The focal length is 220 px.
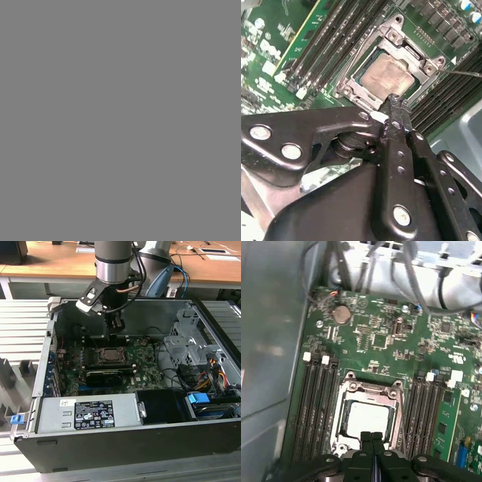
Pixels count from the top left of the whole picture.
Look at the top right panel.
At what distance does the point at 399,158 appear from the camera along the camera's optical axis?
0.285 feet

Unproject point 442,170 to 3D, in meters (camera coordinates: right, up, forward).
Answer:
(0.036, -0.022, 0.092)

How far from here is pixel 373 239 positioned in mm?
59

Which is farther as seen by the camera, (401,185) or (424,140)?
(424,140)

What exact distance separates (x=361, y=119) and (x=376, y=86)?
0.109 metres

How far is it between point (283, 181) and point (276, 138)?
1.5cm

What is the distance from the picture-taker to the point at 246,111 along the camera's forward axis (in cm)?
25.2

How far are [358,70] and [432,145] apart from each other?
12.0cm

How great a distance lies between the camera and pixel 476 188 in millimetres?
97

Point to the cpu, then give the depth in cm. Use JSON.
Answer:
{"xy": [388, 78], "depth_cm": 20.8}

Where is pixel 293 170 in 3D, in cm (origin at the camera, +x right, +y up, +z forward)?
(-2.0, -1.5, 6.7)

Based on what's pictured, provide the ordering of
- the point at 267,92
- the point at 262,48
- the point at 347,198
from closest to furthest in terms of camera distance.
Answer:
the point at 347,198 → the point at 262,48 → the point at 267,92

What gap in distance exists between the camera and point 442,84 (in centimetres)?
21.3

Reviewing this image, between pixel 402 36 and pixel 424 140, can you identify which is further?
pixel 402 36

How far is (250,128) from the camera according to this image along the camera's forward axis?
7.2cm

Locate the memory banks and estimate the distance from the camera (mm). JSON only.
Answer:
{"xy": [445, 105], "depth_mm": 224}

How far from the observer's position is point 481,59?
196 millimetres

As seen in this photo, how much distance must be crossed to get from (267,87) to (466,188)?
21.2cm

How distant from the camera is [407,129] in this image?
0.420 ft
